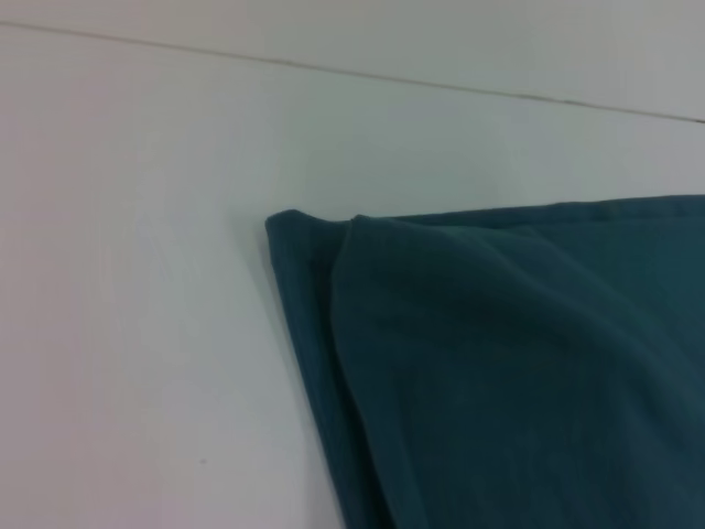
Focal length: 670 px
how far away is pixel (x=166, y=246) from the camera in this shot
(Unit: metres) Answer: 0.243 m.
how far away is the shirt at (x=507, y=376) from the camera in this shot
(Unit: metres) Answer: 0.262 m.
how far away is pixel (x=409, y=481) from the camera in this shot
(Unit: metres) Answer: 0.225 m.
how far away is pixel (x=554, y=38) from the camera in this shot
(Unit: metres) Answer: 0.423 m.
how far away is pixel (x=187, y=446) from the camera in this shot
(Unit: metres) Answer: 0.208 m.
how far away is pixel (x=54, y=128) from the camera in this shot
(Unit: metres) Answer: 0.252 m.
